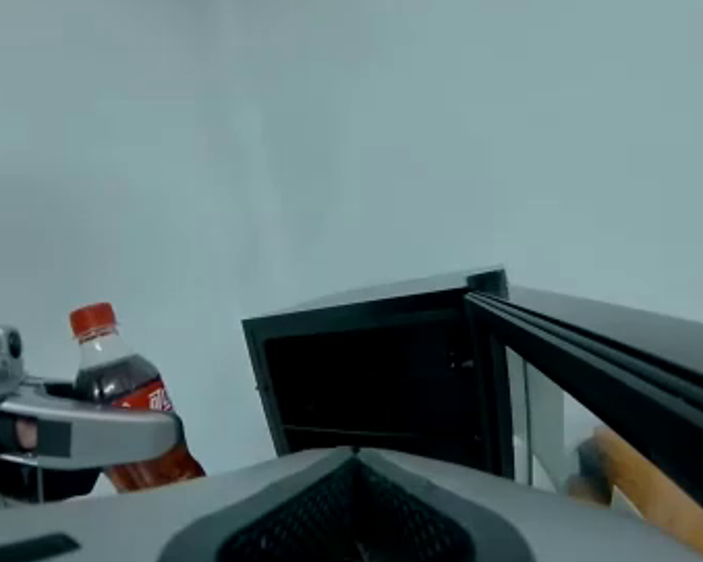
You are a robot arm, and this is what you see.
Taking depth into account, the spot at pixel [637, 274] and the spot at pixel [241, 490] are 718 millimeters apart.
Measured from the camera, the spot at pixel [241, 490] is 71 millimeters away.
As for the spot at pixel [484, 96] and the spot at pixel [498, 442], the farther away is the spot at pixel [484, 96].
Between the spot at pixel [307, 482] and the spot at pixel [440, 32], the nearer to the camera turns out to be the spot at pixel [307, 482].
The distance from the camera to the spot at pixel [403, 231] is 686 millimeters.
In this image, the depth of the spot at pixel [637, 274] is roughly 479 millimeters.
